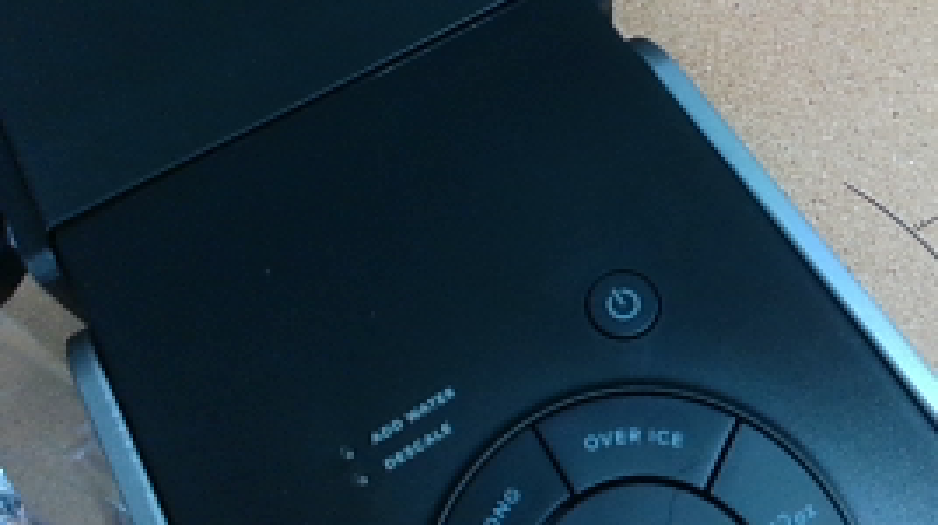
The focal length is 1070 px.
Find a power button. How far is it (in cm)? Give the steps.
Pixel: (624, 306)
Endpoints: (599, 282), (646, 329)
Span in the image = sqrt((646 - 599)^2 + (329 - 282)^2) = 66 px
True span ≈ 1.1 cm
Depth = focal length * true span / span in the image = 1070 * 1.1 / 66 = 17.8 cm
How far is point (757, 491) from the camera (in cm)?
16.4
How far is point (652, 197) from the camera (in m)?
0.189
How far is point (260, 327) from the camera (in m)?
0.180
